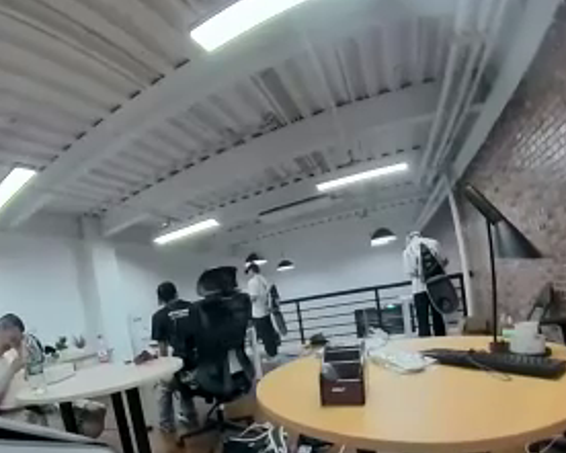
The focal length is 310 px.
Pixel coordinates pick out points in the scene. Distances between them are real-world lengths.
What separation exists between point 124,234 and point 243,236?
2.46 metres

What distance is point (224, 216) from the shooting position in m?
5.96

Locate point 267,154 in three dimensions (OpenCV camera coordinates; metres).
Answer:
(-0.171, -0.874, 3.988)

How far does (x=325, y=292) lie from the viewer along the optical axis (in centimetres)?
573.8

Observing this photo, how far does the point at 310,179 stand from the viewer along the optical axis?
575.7 cm

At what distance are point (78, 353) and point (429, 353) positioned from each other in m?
3.81

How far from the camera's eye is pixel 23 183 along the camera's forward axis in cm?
214.6

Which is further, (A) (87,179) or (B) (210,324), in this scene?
(A) (87,179)

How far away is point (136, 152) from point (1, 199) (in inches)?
65.89

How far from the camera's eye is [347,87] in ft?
11.59

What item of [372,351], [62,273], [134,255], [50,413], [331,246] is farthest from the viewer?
[331,246]

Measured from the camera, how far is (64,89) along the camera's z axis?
2282 mm

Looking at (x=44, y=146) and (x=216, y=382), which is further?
(x=44, y=146)

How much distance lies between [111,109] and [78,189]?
1678mm

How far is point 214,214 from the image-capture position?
584.5 cm

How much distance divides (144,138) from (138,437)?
3.11m

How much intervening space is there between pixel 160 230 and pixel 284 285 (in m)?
2.51

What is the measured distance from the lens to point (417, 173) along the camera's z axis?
546.2 cm

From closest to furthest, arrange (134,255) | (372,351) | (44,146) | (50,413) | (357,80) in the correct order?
(372,351) < (50,413) < (44,146) < (357,80) < (134,255)

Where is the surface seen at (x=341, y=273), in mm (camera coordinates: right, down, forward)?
(1057, 810, 5714)

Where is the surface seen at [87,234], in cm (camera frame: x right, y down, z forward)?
(-311.4, -3.8, 447.6)

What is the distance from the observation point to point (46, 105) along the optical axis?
7.592 ft

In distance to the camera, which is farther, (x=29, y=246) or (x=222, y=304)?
(x=29, y=246)
